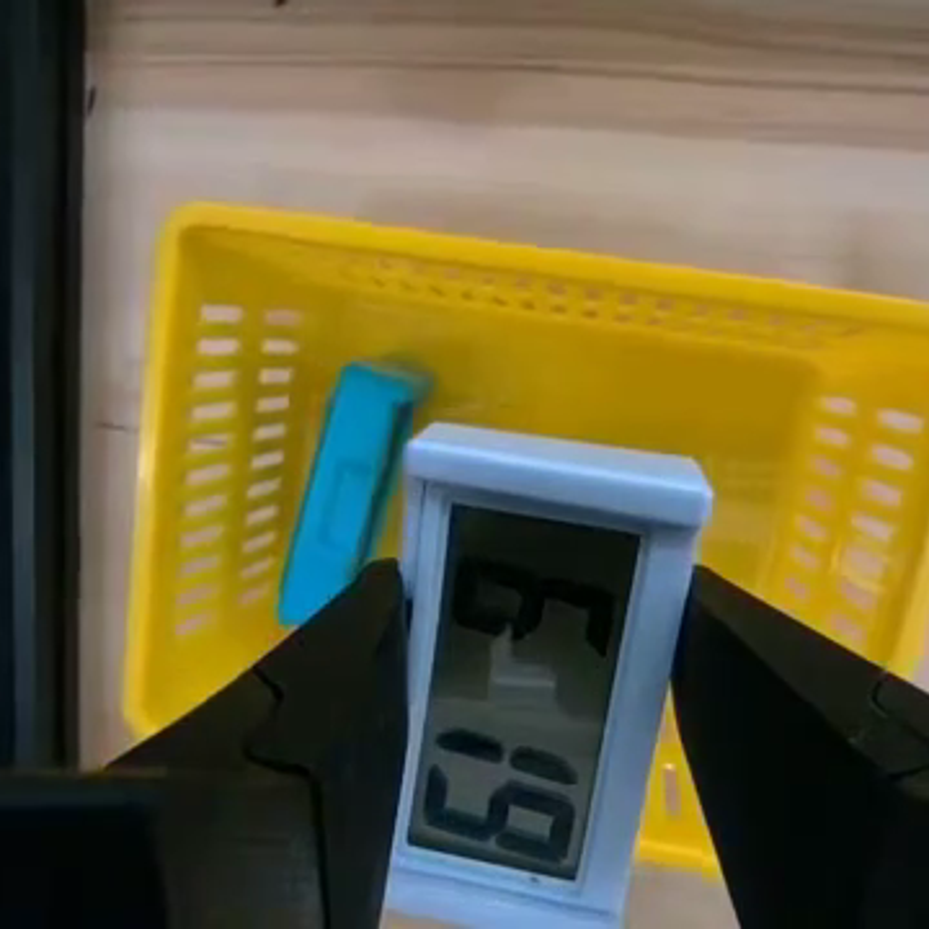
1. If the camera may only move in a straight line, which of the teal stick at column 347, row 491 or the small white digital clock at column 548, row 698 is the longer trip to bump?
the teal stick
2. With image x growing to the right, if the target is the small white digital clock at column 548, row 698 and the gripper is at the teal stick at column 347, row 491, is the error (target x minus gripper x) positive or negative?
positive
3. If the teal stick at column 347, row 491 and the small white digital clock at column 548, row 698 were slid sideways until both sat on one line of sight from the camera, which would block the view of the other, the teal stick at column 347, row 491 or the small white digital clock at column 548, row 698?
the small white digital clock
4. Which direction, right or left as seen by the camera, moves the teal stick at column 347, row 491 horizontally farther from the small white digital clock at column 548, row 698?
left
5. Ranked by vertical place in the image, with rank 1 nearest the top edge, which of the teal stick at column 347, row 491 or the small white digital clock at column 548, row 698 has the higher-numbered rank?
the small white digital clock
